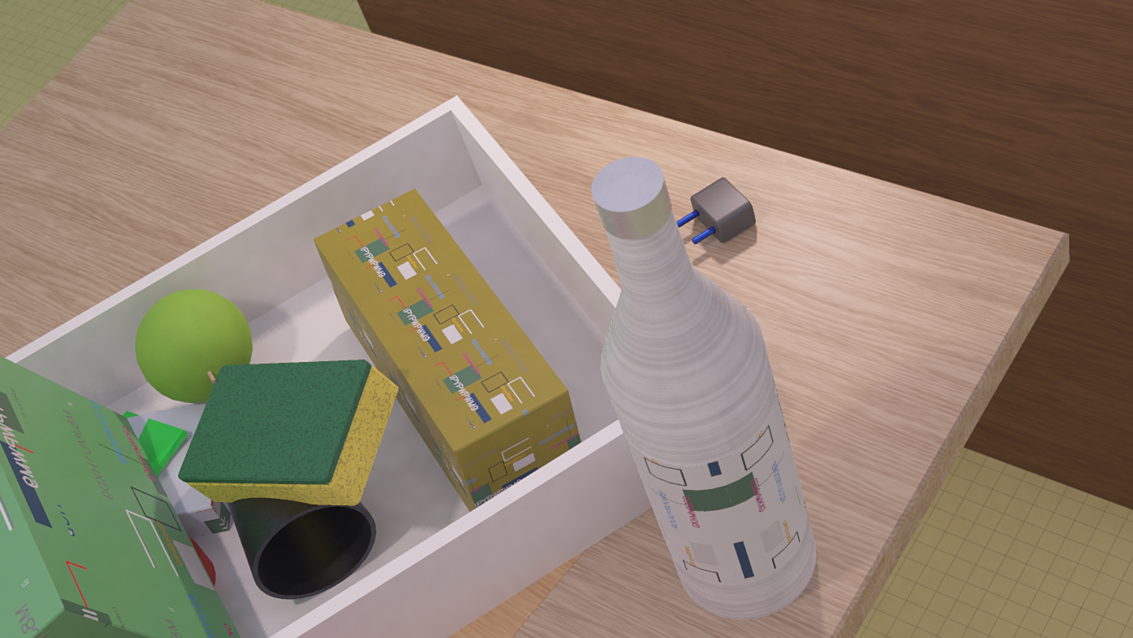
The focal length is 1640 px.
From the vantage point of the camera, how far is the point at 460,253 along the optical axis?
3.197 ft

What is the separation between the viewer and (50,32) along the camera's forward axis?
241.3 centimetres

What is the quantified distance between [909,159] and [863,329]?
0.380 metres

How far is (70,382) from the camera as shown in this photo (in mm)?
1046

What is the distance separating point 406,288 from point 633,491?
0.596ft

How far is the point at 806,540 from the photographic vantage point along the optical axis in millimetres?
853

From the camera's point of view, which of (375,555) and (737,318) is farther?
(375,555)

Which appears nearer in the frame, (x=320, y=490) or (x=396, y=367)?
(x=320, y=490)

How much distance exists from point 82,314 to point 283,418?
207mm

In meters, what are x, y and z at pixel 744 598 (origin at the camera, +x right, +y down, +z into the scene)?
(0.093, 0.145, 0.850)

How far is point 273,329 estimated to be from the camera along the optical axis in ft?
3.542

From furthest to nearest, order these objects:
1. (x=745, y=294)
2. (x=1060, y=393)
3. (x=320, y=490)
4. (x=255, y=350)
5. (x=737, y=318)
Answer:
(x=1060, y=393) → (x=255, y=350) → (x=745, y=294) → (x=320, y=490) → (x=737, y=318)

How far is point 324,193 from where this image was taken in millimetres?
1052

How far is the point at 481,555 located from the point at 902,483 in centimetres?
23.3

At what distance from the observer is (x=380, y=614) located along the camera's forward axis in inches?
33.97

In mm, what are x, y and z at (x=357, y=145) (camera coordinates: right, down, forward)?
(-150, -125, 1177)

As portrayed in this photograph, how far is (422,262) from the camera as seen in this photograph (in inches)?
38.36
